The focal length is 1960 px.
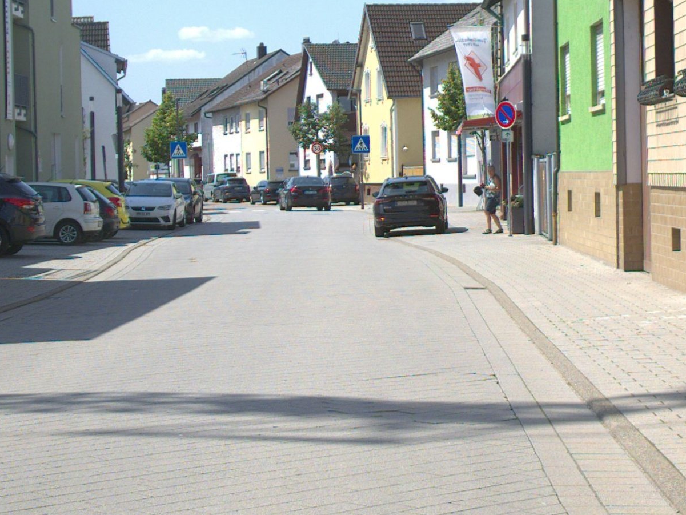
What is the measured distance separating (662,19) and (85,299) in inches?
355

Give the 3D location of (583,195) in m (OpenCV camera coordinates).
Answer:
(4.38, -1.13, 35.59)

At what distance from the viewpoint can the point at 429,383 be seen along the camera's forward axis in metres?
14.1

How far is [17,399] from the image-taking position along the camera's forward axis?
1317cm

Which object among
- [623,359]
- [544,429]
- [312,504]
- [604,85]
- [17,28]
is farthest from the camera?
[17,28]

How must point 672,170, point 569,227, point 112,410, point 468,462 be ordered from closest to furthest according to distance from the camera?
1. point 468,462
2. point 112,410
3. point 672,170
4. point 569,227

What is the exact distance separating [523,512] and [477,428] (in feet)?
9.73

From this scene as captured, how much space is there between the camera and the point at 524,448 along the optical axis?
10602 mm

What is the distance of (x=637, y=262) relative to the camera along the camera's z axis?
28.4 m

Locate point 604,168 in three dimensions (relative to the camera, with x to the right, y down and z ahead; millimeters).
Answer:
(4388, -1483, 32780)

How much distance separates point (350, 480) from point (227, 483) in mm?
599

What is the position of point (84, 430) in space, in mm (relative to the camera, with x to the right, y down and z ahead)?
(-1496, 996, 11374)

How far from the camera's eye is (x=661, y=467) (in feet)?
32.1

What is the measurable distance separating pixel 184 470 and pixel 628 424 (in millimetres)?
2995

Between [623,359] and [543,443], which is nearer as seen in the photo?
[543,443]

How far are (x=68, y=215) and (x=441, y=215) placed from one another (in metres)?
9.24

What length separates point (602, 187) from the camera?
3257 centimetres

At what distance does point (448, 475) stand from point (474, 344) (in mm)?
7594

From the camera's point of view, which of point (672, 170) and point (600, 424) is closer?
point (600, 424)

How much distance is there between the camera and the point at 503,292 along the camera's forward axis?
25.2 meters

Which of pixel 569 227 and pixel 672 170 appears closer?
pixel 672 170

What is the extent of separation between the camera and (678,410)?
39.1 feet

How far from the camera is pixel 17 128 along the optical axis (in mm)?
53922
